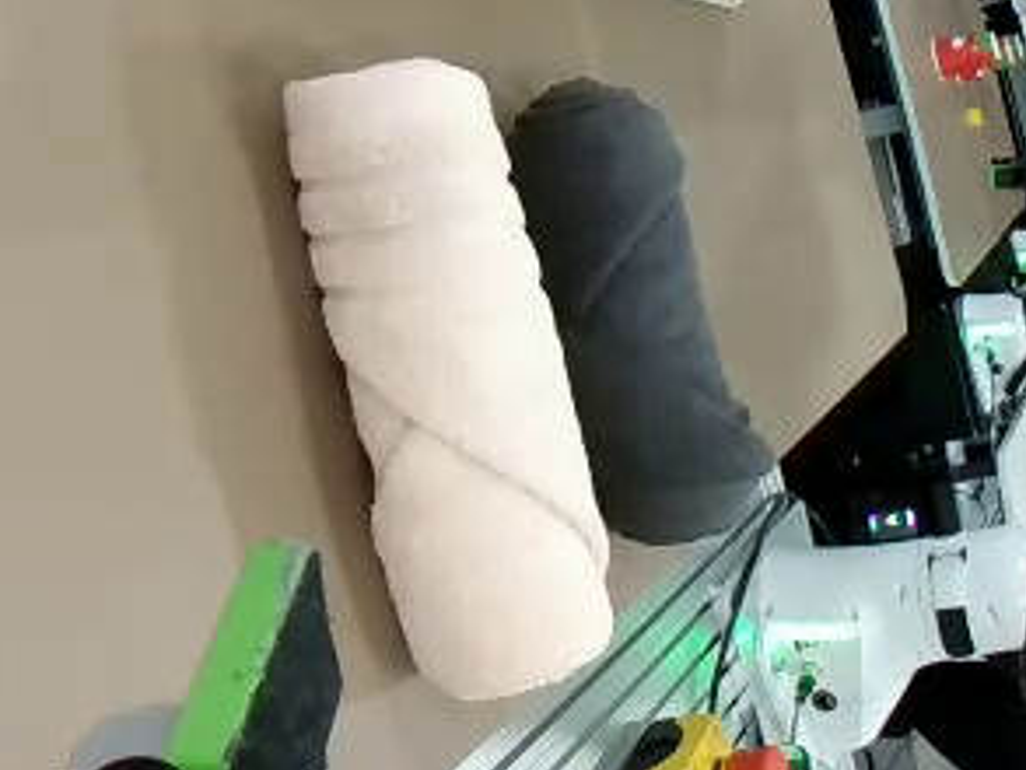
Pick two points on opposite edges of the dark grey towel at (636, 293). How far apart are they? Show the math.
Real span ≈ 20.5 cm
Edges: (580, 82), (700, 532)
Span in the image = √((700 - 580)² + (532 - 82)²) = 466 px
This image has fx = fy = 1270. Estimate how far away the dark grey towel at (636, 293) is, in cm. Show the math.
Distance = focal length · real span / span in the image = 1270 · 20.5 / 466 = 55.9 cm
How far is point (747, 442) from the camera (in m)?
0.557
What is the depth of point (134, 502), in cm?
33.7
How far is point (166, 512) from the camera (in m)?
0.347
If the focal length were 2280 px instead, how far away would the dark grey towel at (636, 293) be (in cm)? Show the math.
Distance = focal length · real span / span in the image = 2280 · 20.5 / 466 = 100.3 cm
